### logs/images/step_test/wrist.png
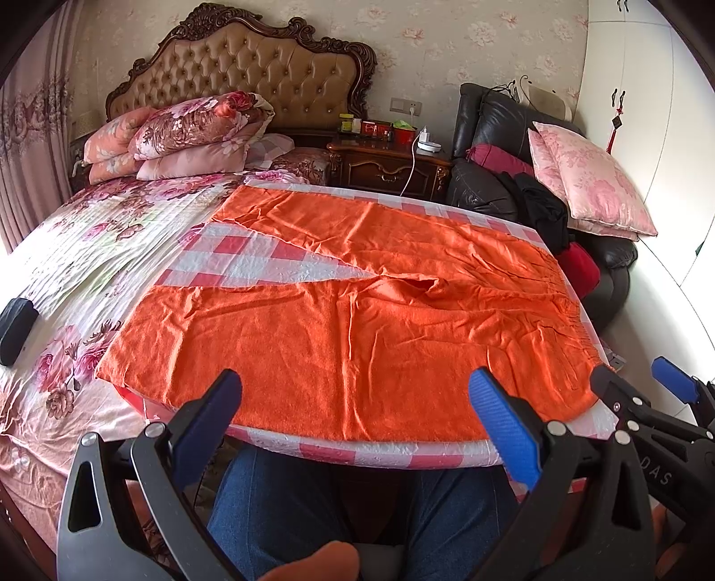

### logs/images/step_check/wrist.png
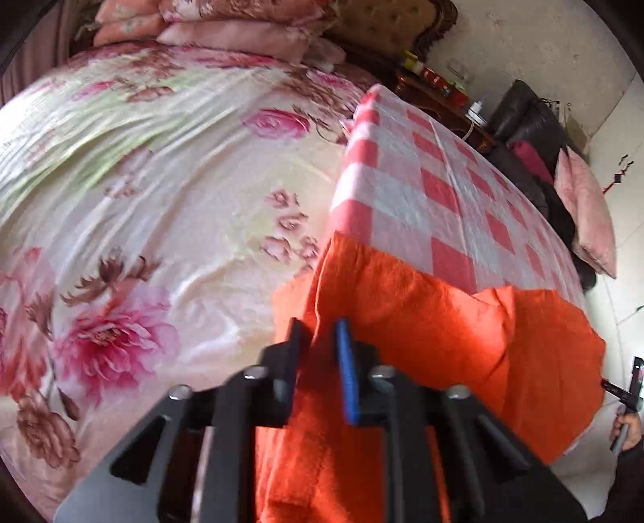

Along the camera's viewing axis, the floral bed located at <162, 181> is 27.4 centimetres out.
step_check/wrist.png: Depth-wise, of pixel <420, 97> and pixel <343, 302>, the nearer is pixel <343, 302>.
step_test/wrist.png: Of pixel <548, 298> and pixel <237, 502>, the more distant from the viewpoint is pixel <548, 298>.
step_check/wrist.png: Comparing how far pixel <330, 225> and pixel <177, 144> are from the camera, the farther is pixel <177, 144>.
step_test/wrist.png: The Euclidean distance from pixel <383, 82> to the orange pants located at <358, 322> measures 153.1 centimetres.
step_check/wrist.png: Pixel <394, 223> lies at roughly 19.1 centimetres from the camera.
